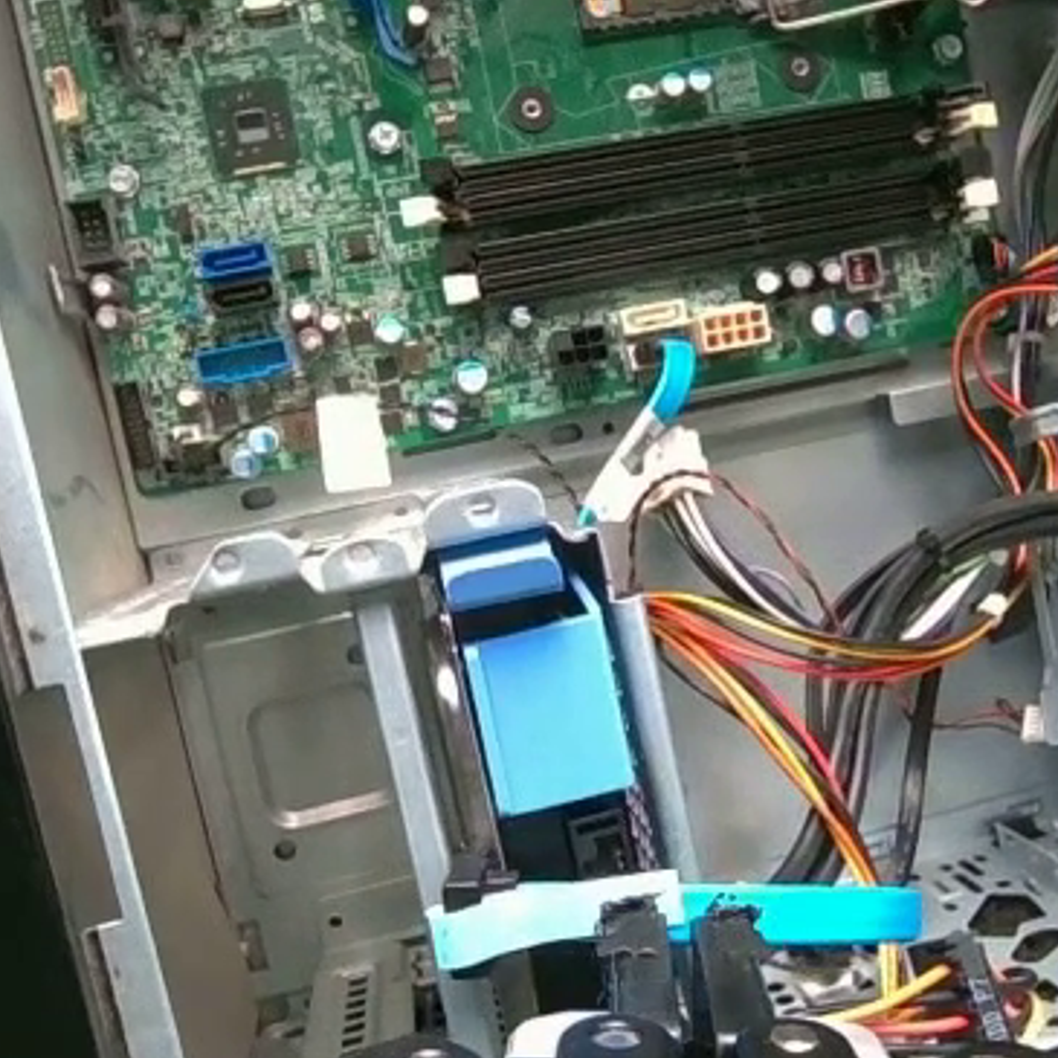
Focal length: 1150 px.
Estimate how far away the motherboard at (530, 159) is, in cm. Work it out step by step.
True size ≈ 24.0 cm
Edge pixels: (59, 159), (978, 159)
Apparent size = 978 − 59 = 919 px
Distance = focal length × true size ÷ apparent size = 1150 × 24.0 ÷ 919 = 30.0 cm
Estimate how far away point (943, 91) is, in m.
0.313
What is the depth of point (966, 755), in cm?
35.3
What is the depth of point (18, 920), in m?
0.143
